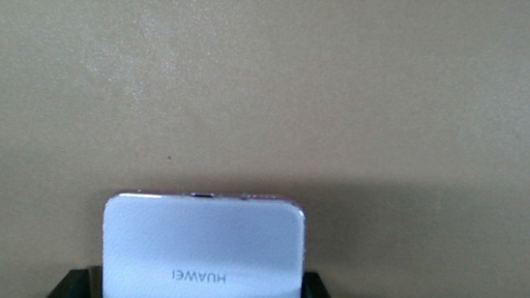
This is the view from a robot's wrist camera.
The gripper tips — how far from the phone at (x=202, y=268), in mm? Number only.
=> 31
